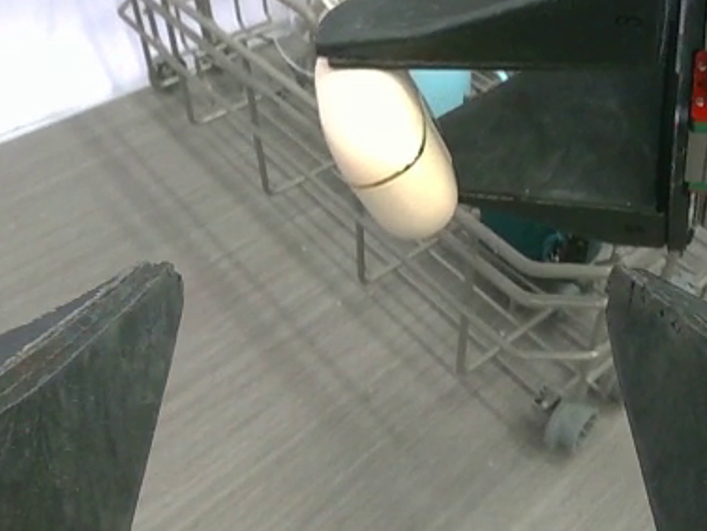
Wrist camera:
Q: Is pixel (411, 299) or is pixel (111, 423) the farther one from the camera?
A: pixel (411, 299)
Q: Which object, pixel (139, 60) or pixel (565, 466), has more distance to the camera?
A: pixel (139, 60)
Q: Distance of pixel (398, 60) from the lens? (Unit: metres)
A: 0.159
Q: So is pixel (372, 297) further from the camera than 0.3 m, would you say?
A: yep
Q: Tell me the distance between the camera and pixel (451, 404). (Unit: metres)
A: 0.433
Q: Checking: how far is pixel (111, 423) from pixel (139, 60)? (Unit: metres)
A: 0.646
